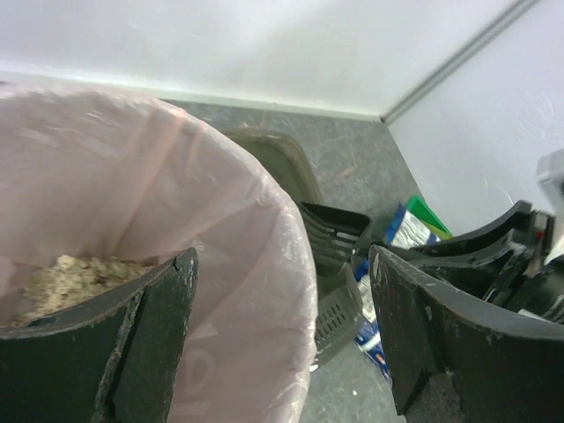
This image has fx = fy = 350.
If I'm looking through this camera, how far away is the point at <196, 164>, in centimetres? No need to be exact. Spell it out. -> twenty-six centimetres
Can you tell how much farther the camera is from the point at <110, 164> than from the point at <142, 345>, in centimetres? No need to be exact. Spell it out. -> seventeen centimetres
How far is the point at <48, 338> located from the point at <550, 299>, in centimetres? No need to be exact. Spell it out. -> thirty-three centimetres
